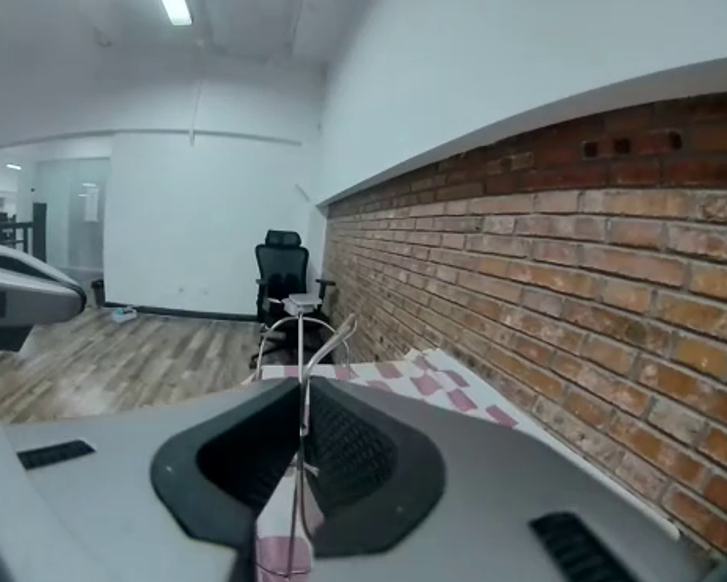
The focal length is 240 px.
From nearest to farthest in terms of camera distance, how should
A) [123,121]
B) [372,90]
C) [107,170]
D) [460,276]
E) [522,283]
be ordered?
[522,283], [460,276], [372,90], [123,121], [107,170]

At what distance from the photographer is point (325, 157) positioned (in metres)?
2.02

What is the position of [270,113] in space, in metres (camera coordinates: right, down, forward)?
(-0.947, -1.970, 2.057)

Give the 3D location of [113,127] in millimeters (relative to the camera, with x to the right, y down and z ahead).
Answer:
(-2745, -1843, 1359)

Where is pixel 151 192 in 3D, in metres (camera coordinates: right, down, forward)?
(-2.278, -1.064, 1.795)

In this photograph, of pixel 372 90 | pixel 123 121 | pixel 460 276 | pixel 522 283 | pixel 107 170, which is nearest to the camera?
pixel 522 283

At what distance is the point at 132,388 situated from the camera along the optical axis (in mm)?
1080

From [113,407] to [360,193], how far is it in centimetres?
217.6

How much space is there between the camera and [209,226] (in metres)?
2.15

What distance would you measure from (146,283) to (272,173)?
1966 millimetres

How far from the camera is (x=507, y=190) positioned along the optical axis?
617 mm

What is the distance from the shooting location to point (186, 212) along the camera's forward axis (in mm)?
2013

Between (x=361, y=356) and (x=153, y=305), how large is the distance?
2488 mm

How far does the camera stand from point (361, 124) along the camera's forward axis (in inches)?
48.23

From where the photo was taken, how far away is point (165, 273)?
6.830 ft

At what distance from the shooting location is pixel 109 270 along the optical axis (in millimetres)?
1786

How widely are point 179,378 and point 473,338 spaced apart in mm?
1840

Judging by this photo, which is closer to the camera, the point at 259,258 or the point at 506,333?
the point at 506,333

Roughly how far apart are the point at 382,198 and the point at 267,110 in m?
1.97

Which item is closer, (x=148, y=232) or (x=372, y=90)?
(x=372, y=90)

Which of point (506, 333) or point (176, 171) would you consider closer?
point (506, 333)

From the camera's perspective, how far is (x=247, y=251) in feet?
7.81

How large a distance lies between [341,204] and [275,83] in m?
1.73
